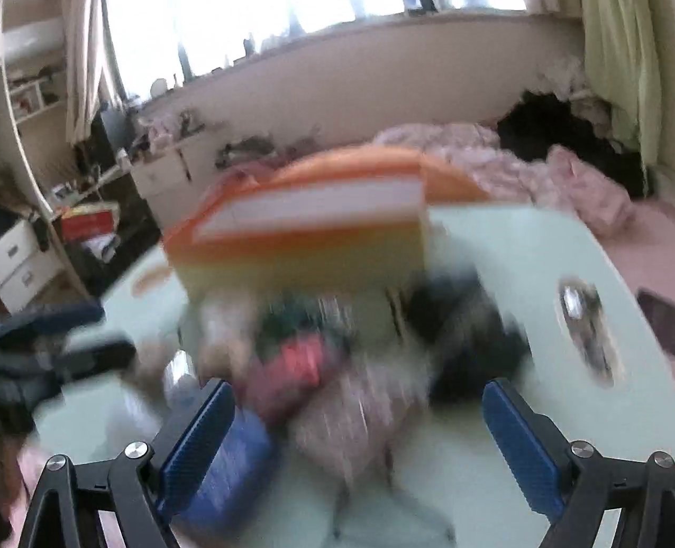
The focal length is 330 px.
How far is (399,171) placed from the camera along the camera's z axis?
0.305m

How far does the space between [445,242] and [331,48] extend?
1386 millimetres

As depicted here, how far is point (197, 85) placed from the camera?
1448 mm

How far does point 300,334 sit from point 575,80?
146.3 cm

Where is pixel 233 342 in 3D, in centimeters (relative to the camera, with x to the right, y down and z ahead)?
(-6.6, 4.3, 19.5)

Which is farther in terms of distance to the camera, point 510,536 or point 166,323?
point 166,323

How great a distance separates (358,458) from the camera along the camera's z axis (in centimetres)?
12.6

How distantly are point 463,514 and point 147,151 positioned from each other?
1.983m

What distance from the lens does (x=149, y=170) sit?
4.412 feet

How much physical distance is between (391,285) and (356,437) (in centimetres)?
12.7

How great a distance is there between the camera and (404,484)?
0.419ft

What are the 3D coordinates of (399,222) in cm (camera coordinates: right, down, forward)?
(4.0, -3.4, 20.8)

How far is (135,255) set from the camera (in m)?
1.495

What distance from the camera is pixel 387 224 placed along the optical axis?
0.692ft

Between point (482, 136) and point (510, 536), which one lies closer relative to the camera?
point (510, 536)

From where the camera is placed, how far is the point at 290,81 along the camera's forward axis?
4.473ft

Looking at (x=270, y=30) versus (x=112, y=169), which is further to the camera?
(x=112, y=169)

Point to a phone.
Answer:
(673,326)
